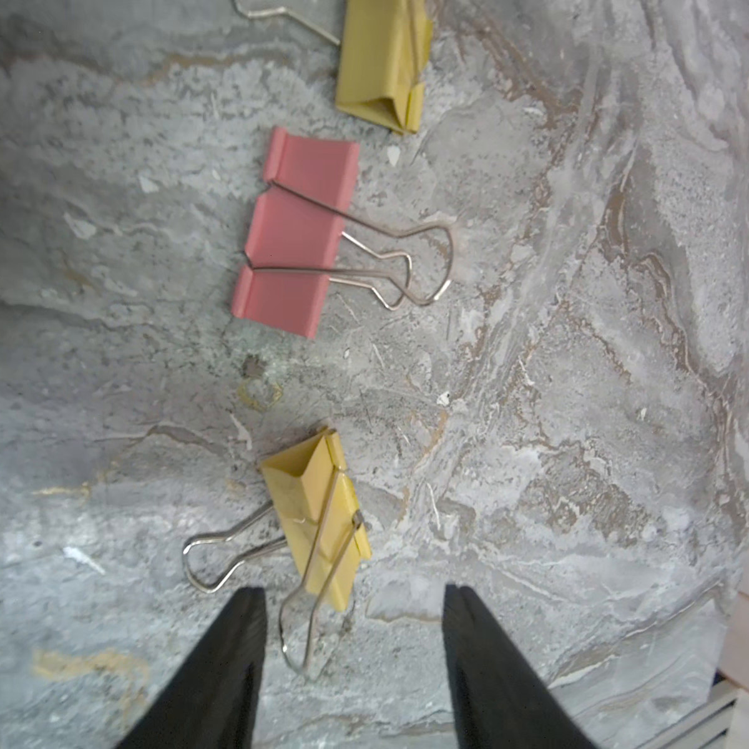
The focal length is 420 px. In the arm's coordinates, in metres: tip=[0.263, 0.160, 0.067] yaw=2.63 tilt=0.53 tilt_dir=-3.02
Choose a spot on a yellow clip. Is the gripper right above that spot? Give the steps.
Yellow clip: pixel (315, 513)
Spot straight below the gripper: (308, 527)
Gap right in the image: about 0.002 m
Gap up in the image: about 0.005 m
Image right, in the arm's axes = (cos(yaw), sin(yaw)) = (cos(2.63), sin(2.63)) = (-0.872, 0.490)
Image up, in the arm's axes = (-sin(yaw), cos(yaw)) = (-0.490, -0.872)
Move = gap right * image right + gap up * image up = 0.002 * (-0.872, 0.490) + 0.005 * (-0.490, -0.872) = (-0.004, -0.003) m
New position = tip + move = (0.263, 0.160) + (-0.004, -0.003) = (0.259, 0.157) m
Distance to move = sqrt((-0.004)^2 + (-0.003)^2) = 0.005 m
Lined up (within 0.02 m)? 0.005 < 0.02, so yes
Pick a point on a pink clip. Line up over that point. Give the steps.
Pink clip: pixel (296, 238)
Spot straight below the gripper: (308, 527)
Gap right in the image: about -0.002 m
Gap up in the image: about 0.081 m
Image right, in the arm's axes = (cos(yaw), sin(yaw)) = (cos(2.63), sin(2.63)) = (-0.872, 0.490)
Image up, in the arm's axes = (-sin(yaw), cos(yaw)) = (-0.490, -0.872)
Move = gap right * image right + gap up * image up = -0.002 * (-0.872, 0.490) + 0.081 * (-0.490, -0.872) = (-0.038, -0.072) m
New position = tip + move = (0.263, 0.160) + (-0.038, -0.072) = (0.225, 0.088) m
Distance to move = sqrt((-0.038)^2 + (-0.072)^2) = 0.081 m
Lined up before moving (within 0.02 m)? 0.081 >= 0.02, so no
